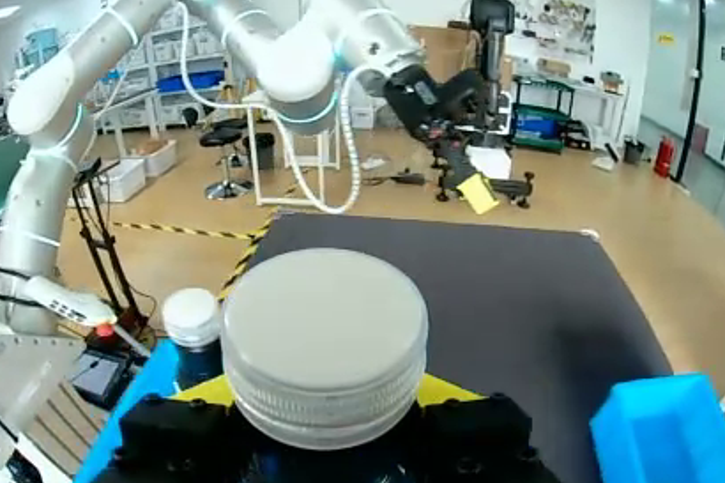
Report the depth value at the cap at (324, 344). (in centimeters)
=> 6.9 cm
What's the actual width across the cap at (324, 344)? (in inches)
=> 1.6 in
